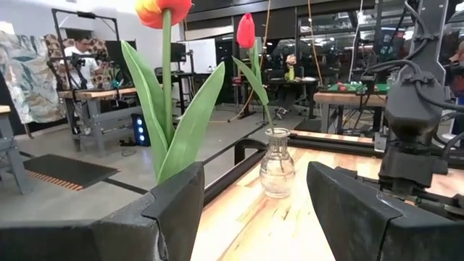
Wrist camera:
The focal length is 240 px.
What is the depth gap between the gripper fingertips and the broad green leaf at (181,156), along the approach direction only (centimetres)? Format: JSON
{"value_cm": 1.1}
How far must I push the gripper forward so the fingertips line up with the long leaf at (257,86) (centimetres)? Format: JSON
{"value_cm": 30.6}
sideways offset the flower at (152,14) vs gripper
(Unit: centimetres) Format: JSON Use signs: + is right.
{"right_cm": -5.4}
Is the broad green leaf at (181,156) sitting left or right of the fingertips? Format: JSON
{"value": "left"}
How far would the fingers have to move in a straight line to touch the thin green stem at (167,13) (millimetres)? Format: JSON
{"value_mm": 96}
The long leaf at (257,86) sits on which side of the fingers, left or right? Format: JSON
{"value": "right"}
